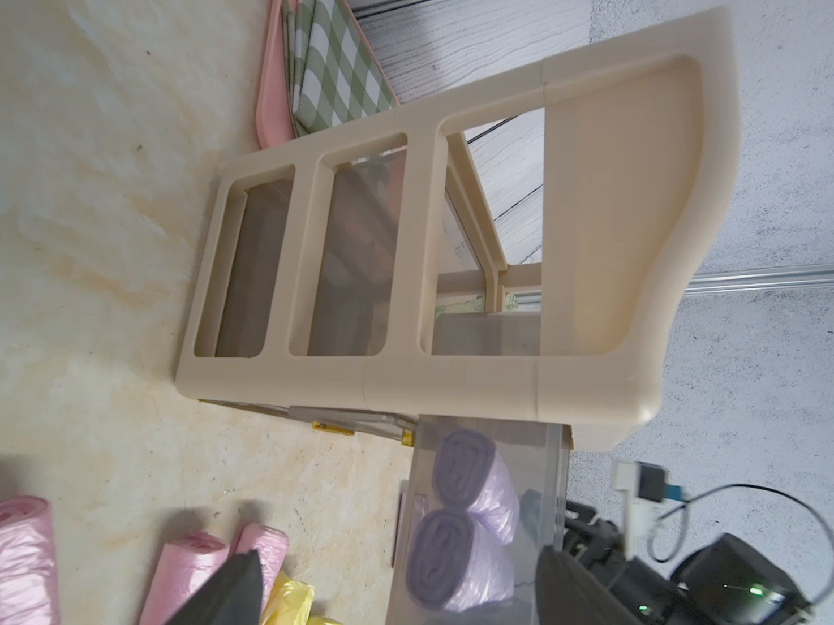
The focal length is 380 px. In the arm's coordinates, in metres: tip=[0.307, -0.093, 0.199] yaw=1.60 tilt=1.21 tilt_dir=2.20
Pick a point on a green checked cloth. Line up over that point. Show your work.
Green checked cloth: at (343, 83)
Spot straight below the gripper: (18, 481)
Gap right in the picture ≈ 0.227 m
Gap up in the picture ≈ 0.327 m
Picture right, in the arm's axes = (cos(yaw), sin(yaw)) = (cos(1.60), sin(1.60)) = (-0.029, 1.000)
Picture up, in the arm's axes = (-sin(yaw), cos(yaw)) = (-1.000, -0.029)
Move = gap right · picture right + gap up · picture up = 0.227 · (-0.029, 1.000) + 0.327 · (-1.000, -0.029) = (-0.334, 0.218) m
New position = tip + move = (0.307, -0.093) + (-0.334, 0.218) = (-0.027, 0.125) m
Length of the move = √((-0.334)² + 0.218²) = 0.399 m
Already lined up (within 0.02 m)? 0.399 ≥ 0.02, so no
